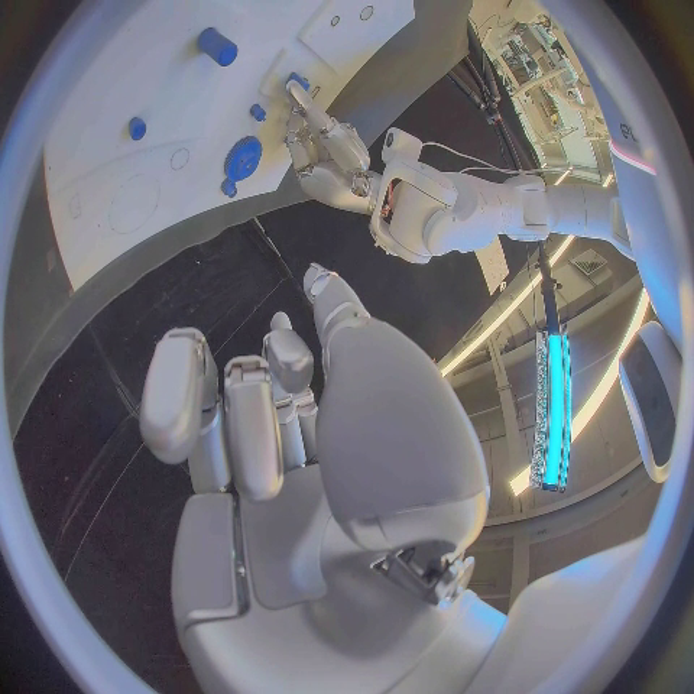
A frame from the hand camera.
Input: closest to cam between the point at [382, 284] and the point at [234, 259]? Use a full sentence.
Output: Between the point at [382, 284] and the point at [234, 259], the one more in the foreground is the point at [234, 259].
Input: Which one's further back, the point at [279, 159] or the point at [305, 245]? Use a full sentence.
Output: Of the point at [279, 159] and the point at [305, 245], the one farther from the camera is the point at [305, 245].
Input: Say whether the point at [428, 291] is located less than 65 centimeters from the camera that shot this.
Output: no
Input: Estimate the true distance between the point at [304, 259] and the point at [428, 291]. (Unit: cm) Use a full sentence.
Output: distance from the point at [304, 259] to the point at [428, 291] is roughly 76.3 centimeters
